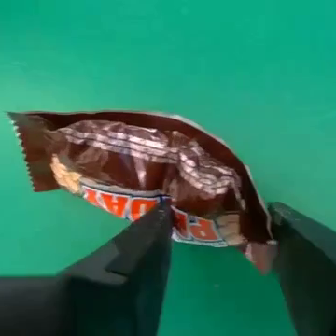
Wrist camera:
On which side, left or right, of the fingers is the brown bar located at (144,173)?
(A) left (B) right
(A)
For the gripper to line up with the brown bar located at (144,173), what vertical move in the gripper frame is needed? No need to be exact.
Up by 2 centimeters.
